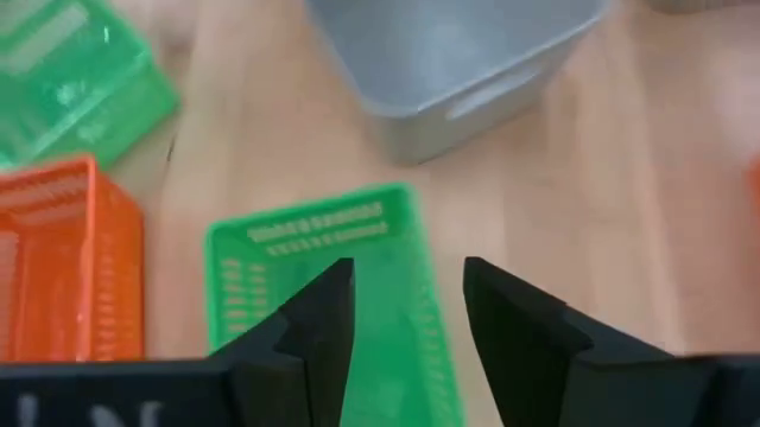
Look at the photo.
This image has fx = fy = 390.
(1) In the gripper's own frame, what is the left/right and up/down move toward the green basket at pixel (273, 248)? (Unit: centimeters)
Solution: 7.4 centimeters to the left, 4.3 centimeters down
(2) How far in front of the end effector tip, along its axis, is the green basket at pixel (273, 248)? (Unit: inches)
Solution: 4.3 inches
